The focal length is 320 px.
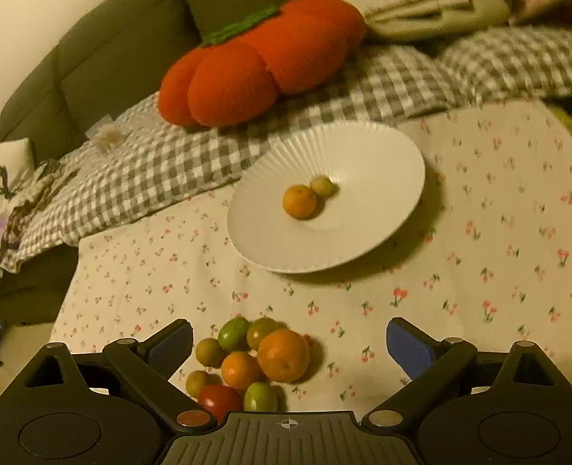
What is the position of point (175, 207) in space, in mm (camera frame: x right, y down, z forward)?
(-171, -39, 487)

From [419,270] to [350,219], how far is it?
93mm

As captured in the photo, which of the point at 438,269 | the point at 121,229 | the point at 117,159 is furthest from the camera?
the point at 117,159

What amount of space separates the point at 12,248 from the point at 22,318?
0.565 m

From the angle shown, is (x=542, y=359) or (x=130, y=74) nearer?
(x=542, y=359)

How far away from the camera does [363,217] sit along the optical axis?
12.47 inches

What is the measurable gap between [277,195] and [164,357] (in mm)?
292

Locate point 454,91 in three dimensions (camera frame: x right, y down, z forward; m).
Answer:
(0.219, -0.187, 0.362)

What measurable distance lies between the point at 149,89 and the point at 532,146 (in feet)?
3.228

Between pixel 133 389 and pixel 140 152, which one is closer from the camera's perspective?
pixel 133 389

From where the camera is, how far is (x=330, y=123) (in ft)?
1.275

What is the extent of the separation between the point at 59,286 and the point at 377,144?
34.52 inches

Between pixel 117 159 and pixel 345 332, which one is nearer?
pixel 345 332

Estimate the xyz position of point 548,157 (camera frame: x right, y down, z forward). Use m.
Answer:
(0.275, -0.083, 0.258)

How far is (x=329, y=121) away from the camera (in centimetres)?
41.0

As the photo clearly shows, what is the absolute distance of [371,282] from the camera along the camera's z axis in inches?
10.80

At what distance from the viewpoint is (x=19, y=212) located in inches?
30.98

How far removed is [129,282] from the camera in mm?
427

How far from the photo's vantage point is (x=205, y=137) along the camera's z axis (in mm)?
477

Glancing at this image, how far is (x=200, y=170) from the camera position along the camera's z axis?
0.466 meters

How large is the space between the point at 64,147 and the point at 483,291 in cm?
132.8

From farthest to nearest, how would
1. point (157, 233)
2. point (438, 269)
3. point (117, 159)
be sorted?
point (117, 159)
point (157, 233)
point (438, 269)

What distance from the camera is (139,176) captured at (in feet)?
1.665
